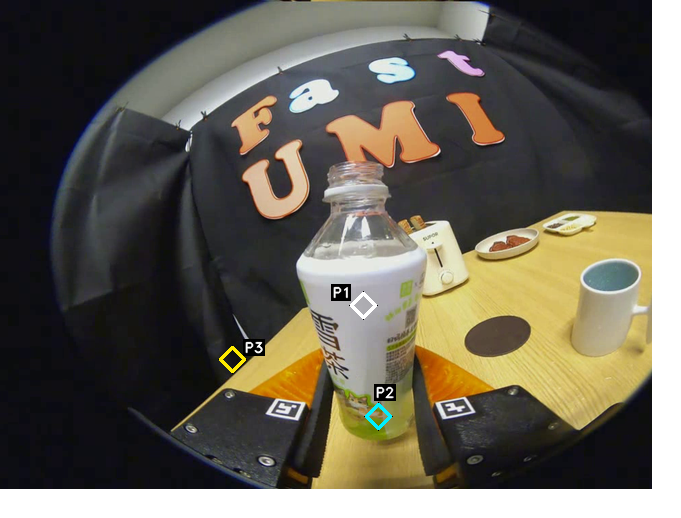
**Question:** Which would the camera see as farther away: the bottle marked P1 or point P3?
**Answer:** Point P3.

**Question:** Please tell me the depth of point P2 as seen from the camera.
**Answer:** 94 mm.

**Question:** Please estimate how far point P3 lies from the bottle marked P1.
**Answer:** 949 mm.

